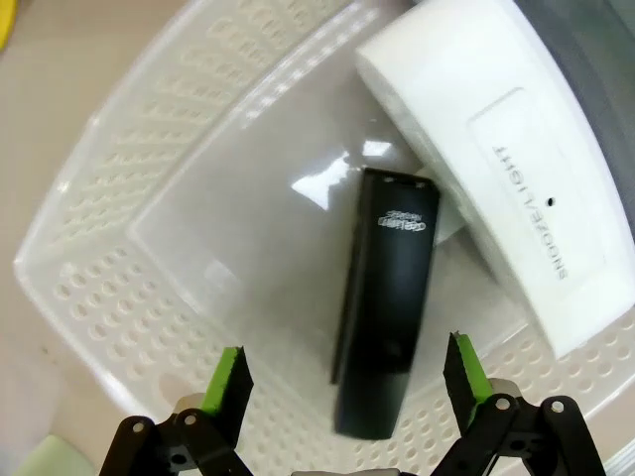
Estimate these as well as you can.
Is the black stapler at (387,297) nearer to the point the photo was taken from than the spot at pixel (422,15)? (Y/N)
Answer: N
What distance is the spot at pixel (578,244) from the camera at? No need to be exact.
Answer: The spot at pixel (578,244) is at a depth of 0.10 m.
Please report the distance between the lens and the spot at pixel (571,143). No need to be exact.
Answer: The spot at pixel (571,143) has a depth from the camera of 0.09 m.
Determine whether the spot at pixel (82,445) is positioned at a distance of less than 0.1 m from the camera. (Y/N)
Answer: N
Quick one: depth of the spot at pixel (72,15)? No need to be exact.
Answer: The camera sees the spot at pixel (72,15) at a depth of 0.14 m.
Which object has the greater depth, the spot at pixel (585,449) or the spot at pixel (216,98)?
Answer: Of the spot at pixel (585,449) and the spot at pixel (216,98), the one farther from the camera is the spot at pixel (216,98).
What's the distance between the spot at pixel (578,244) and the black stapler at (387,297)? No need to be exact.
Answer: Going straight from the spot at pixel (578,244) to the black stapler at (387,297) covers 0.08 m.
